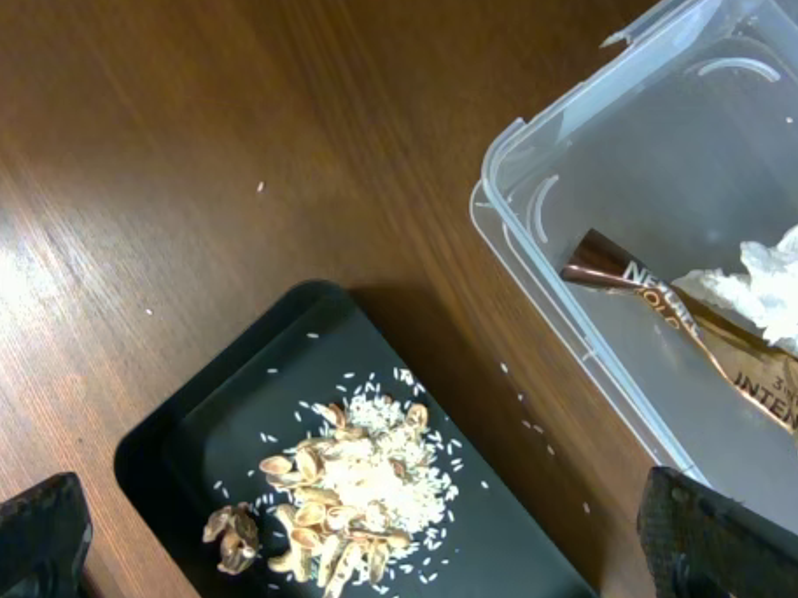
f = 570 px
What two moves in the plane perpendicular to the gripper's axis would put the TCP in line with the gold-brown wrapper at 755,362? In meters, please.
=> Shift 0.193 m right and 0.079 m down.
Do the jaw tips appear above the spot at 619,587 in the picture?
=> Yes.
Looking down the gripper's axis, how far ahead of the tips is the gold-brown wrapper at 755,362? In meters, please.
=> 0.168 m.
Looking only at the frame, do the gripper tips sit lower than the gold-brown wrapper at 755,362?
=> Yes.
